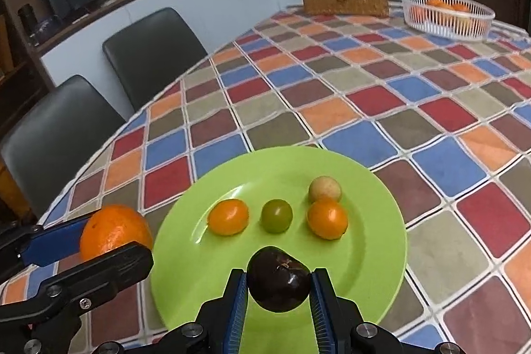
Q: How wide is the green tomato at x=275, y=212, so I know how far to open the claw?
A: ~2.7 centimetres
